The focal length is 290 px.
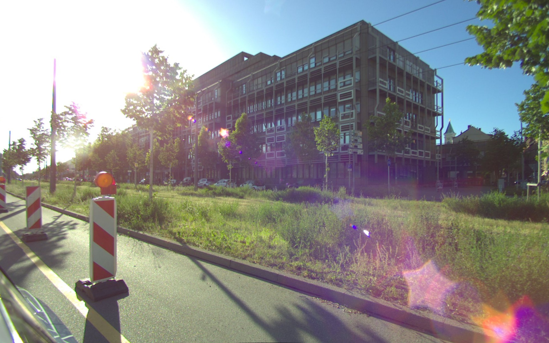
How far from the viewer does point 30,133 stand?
951 inches

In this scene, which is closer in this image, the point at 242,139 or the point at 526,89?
the point at 526,89

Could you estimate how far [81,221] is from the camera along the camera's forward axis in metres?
9.63

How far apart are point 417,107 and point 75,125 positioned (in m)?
45.1

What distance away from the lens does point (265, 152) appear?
4860 cm

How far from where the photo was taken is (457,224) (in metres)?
6.05

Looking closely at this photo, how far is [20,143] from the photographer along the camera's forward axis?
3218 centimetres

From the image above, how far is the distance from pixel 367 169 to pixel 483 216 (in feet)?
84.3

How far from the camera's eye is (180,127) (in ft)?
32.3

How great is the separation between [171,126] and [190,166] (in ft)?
152

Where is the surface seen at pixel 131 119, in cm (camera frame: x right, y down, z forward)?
(-456, -164, 937)

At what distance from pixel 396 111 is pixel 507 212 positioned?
55.8 ft

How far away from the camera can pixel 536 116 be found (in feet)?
38.2

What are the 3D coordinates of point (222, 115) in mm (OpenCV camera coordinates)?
(-9597, -10809, 57505)

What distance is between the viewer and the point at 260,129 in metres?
52.7

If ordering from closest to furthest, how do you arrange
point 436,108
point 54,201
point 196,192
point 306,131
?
point 54,201, point 196,192, point 306,131, point 436,108

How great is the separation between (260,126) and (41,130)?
110 ft

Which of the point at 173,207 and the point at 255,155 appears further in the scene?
the point at 255,155

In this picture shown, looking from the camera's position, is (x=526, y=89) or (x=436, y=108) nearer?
(x=526, y=89)

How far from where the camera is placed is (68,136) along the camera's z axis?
16.1 m

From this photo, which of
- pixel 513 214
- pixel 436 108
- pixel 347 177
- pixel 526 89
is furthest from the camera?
pixel 436 108

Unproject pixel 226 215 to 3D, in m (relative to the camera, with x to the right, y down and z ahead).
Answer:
(-1.56, 1.54, 10.11)

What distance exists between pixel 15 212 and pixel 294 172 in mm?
36077
